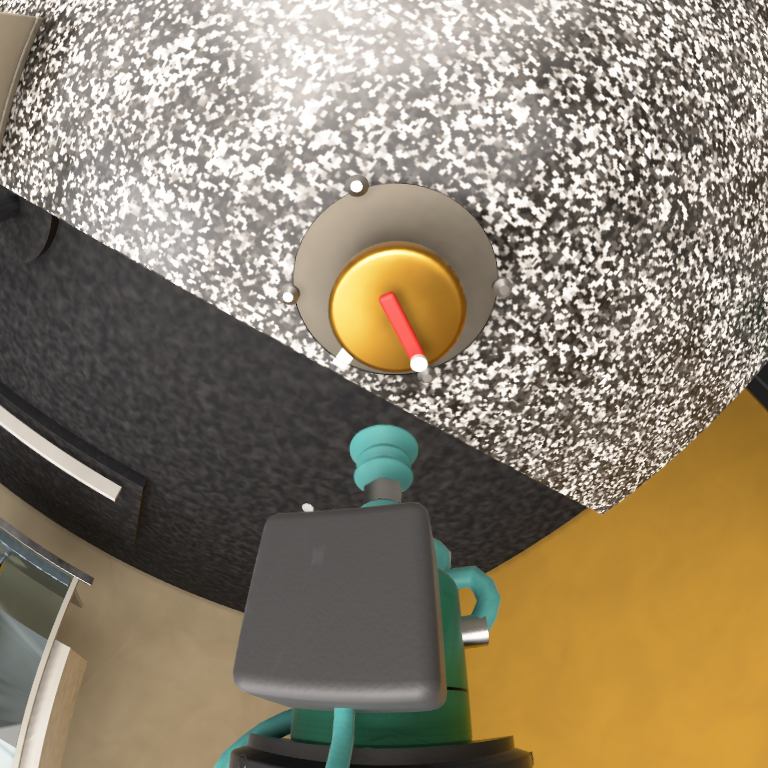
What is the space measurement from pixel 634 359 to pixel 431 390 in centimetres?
16.7

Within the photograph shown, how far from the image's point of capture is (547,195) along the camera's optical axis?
0.185 metres

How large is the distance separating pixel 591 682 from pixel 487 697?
0.674 metres

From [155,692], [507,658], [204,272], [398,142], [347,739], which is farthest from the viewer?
[155,692]

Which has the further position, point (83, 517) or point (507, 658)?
point (83, 517)

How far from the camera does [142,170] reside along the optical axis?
17.1cm

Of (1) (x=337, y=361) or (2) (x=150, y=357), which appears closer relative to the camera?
(1) (x=337, y=361)

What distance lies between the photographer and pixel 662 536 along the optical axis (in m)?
1.279

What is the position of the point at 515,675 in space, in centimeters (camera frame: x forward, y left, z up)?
(149.6, -71.4, -158.4)

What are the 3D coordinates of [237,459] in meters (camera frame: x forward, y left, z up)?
(1.525, 0.643, -0.332)

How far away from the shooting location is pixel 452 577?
0.281ft

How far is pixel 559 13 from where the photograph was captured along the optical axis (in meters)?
0.117

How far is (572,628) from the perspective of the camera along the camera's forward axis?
1.415m

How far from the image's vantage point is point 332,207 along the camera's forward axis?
181mm

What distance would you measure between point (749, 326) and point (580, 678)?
1.845 m

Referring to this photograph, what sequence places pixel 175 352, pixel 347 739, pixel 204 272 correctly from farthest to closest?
pixel 175 352
pixel 204 272
pixel 347 739

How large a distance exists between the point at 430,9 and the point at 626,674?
2018 mm

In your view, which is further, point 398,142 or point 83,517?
point 83,517

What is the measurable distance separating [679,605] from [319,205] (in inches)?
72.99

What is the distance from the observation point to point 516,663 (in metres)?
1.544

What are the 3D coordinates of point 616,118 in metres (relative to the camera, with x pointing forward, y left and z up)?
(0.152, -0.139, 0.159)

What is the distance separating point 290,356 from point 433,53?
114.1cm

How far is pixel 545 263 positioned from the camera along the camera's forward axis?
0.210 m
